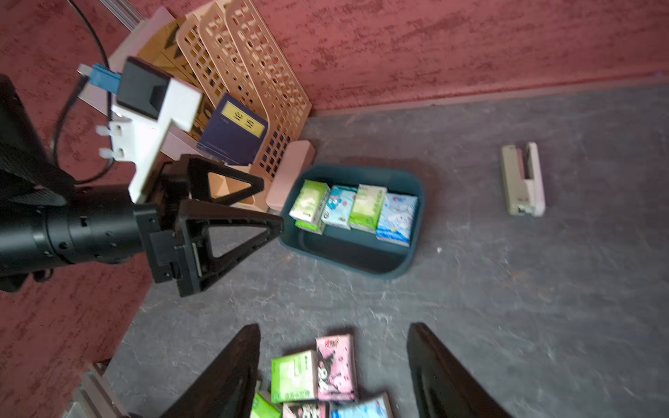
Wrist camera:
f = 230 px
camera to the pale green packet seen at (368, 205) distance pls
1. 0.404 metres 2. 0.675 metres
1
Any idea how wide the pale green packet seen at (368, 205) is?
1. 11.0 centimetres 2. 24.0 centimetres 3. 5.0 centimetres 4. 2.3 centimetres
3
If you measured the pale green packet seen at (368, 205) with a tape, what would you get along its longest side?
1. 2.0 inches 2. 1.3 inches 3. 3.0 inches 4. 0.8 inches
3
